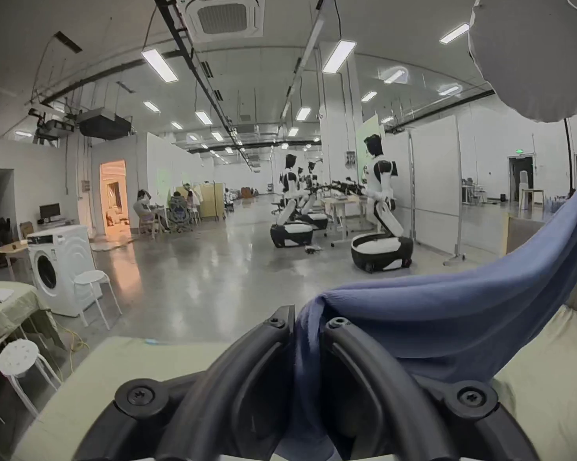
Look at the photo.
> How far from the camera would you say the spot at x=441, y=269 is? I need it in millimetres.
~2137mm
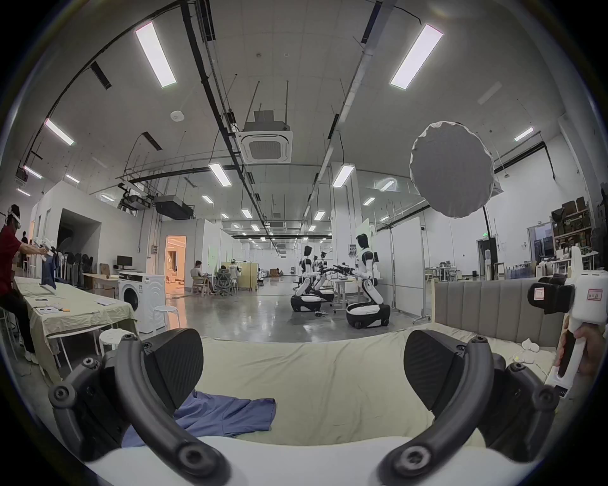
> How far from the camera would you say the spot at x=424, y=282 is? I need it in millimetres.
~2550mm
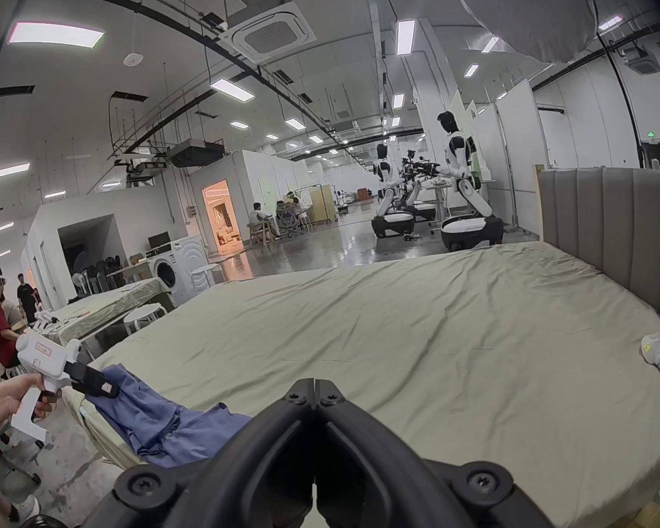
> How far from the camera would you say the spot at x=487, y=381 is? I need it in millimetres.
~343mm
